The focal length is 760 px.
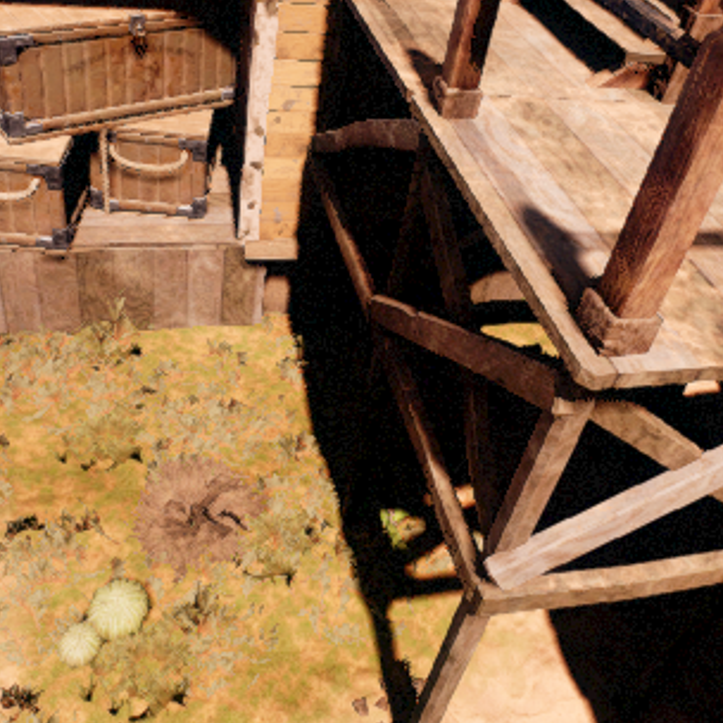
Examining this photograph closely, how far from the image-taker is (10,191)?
5.74 m

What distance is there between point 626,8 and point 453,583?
4364 millimetres

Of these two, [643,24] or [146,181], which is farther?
[146,181]

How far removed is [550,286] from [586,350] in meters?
0.33

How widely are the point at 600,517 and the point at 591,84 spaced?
94.8 inches

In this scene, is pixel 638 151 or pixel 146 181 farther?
pixel 146 181

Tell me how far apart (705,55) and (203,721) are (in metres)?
4.50

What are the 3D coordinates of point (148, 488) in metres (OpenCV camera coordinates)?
(-1.50, 0.85, 5.54)

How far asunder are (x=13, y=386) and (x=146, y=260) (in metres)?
1.45

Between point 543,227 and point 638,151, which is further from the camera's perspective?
point 638,151

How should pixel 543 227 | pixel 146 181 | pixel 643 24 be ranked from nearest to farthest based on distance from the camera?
pixel 643 24
pixel 543 227
pixel 146 181

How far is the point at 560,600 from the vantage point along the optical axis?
11.6 feet

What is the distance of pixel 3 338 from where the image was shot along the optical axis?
6.63 m

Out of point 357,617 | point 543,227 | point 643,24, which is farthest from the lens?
point 357,617

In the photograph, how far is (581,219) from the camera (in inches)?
121

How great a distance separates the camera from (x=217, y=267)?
668 centimetres

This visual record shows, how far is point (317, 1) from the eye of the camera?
5.17m

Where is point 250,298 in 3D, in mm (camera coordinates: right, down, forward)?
(-1024, -622, 7029)

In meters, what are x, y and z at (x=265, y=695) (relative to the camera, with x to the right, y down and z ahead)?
(-0.59, 1.99, 4.97)

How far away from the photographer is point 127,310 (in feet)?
22.3

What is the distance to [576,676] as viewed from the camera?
539 cm

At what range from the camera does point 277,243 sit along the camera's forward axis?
21.5 ft

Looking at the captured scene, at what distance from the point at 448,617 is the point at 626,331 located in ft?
11.8
